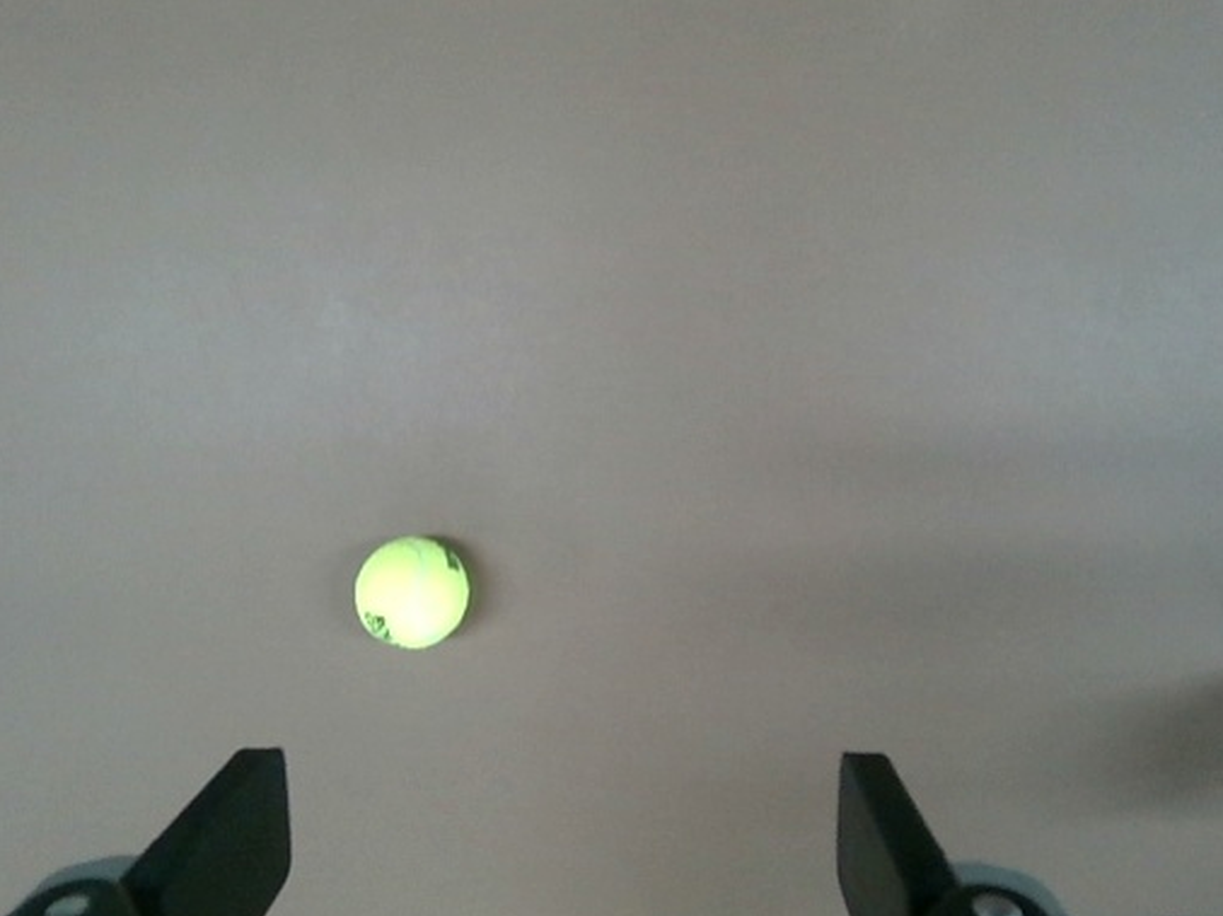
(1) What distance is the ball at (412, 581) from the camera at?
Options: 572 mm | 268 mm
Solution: 572 mm
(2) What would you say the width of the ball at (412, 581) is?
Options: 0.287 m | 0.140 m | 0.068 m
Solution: 0.068 m
